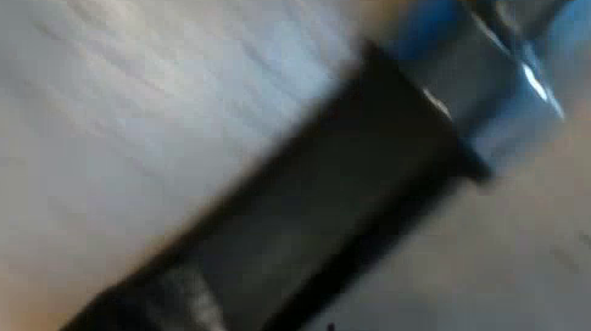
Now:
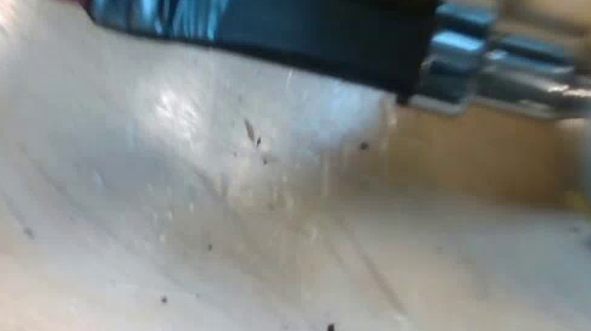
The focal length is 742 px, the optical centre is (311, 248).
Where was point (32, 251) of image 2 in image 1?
out of view
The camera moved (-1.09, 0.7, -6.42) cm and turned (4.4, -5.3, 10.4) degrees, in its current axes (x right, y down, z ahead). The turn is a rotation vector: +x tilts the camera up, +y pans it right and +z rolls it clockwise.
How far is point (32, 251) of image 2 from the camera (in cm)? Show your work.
Same point in image 1: out of view, so can't triangulate
Depth: about 20.5 cm
